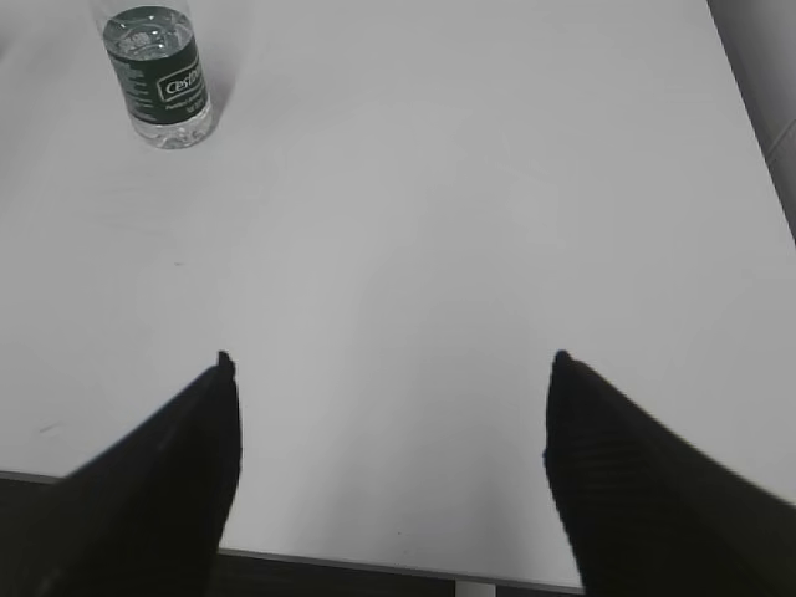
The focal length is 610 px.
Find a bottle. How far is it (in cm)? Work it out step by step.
Position in the image: (151, 42)
Edge pixels: (119, 78), (198, 58)
Size in the image = √((198 - 119)² + (78 - 58)²) = 81 px
Actual size ≈ 5.3 cm
Distance = focal length × actual size / size in the image = 610 × 5.3 / 81 = 39.9 cm
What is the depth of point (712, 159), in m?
0.50
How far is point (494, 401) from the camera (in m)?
0.36
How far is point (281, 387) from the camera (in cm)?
35.5
